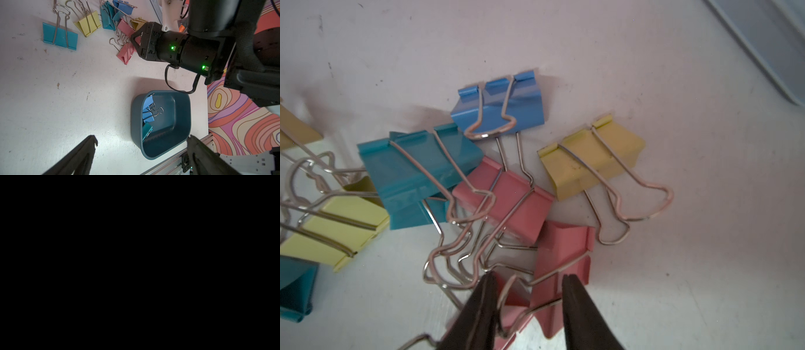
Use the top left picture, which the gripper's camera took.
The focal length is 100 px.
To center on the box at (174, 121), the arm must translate right.
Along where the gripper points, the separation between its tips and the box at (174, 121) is 23.8 centimeters.
